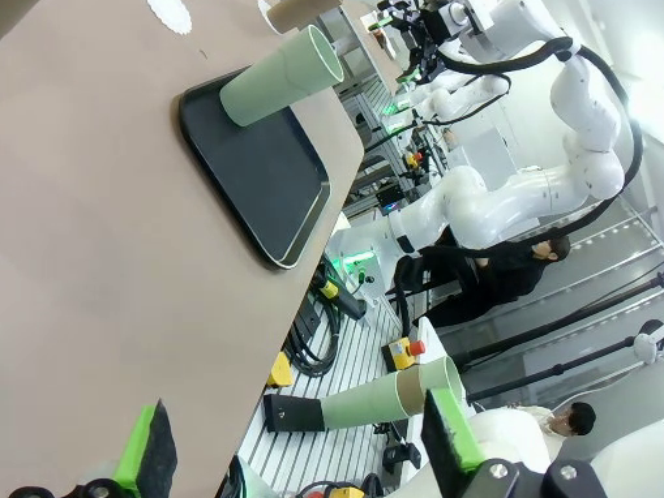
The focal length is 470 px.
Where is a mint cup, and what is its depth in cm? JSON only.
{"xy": [303, 68], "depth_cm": 55.6}
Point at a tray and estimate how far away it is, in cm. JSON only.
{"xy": [265, 167], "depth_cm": 67.4}
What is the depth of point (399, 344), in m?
1.200
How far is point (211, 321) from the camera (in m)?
0.453
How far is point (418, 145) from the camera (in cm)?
270.6
